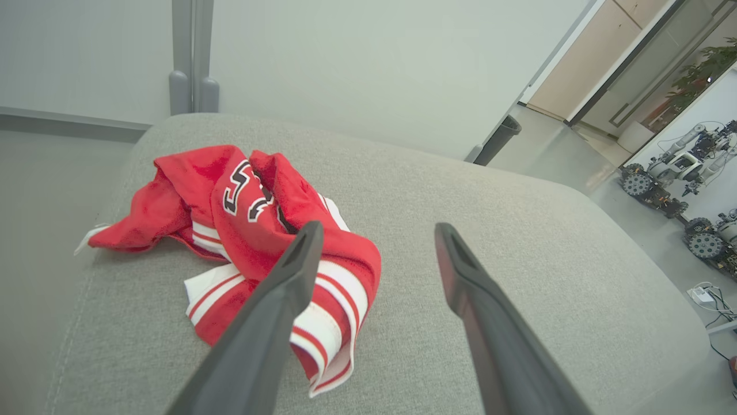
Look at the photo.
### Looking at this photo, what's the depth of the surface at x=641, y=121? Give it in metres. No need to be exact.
It's roughly 3.81 m from the lens.

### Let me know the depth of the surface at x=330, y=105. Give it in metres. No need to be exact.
0.84 m, roughly.

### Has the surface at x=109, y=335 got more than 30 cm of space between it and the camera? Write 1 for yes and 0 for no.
0

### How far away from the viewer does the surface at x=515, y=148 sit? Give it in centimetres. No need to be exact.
The depth is 227 cm.

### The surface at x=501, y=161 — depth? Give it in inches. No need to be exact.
I'd say 78 in.

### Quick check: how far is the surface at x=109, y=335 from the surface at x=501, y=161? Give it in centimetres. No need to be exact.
About 214 cm, straight-line.

